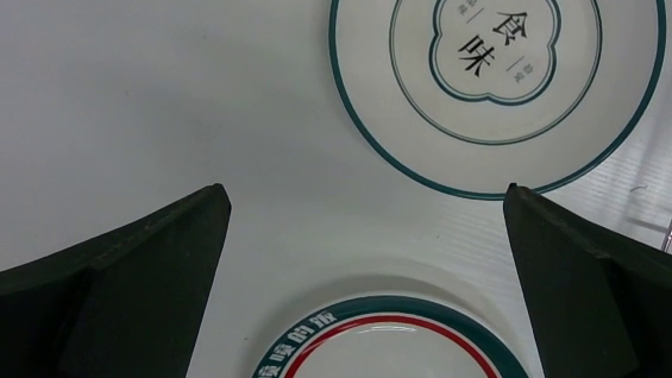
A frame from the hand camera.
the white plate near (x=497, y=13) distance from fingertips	19.0 centimeters
